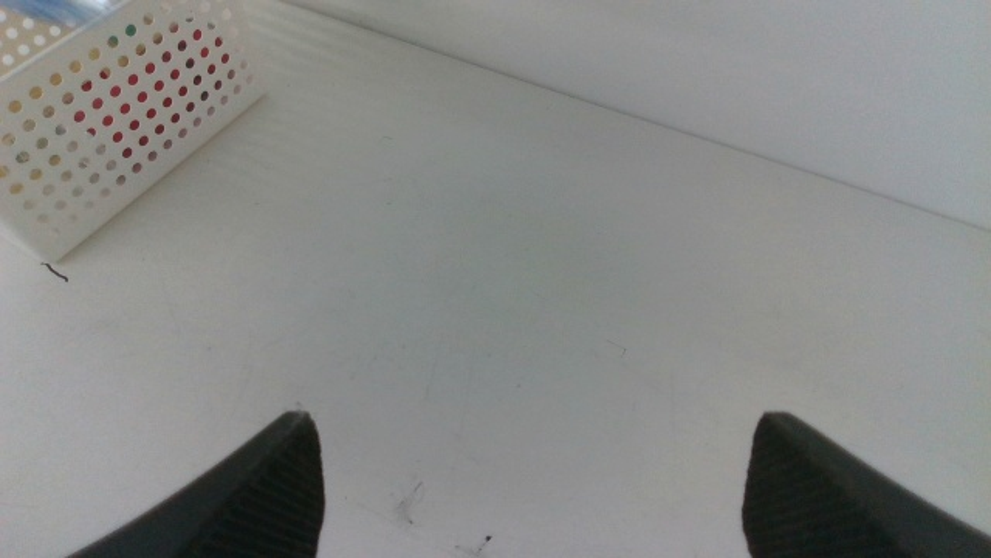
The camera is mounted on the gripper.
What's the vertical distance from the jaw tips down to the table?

The tips are 28 centimetres up.

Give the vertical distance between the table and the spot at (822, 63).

It's 10 centimetres up.

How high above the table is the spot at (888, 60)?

Its height is 11 centimetres.

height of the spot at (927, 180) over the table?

It's 3 centimetres up.

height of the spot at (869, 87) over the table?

Its height is 9 centimetres.

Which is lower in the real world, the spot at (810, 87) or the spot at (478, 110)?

The spot at (478, 110) is lower.

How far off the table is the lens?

It's 40 centimetres up.

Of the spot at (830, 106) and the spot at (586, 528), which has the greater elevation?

It's the spot at (830, 106).

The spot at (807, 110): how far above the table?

Its height is 6 centimetres.

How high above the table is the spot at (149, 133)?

Its height is 4 centimetres.

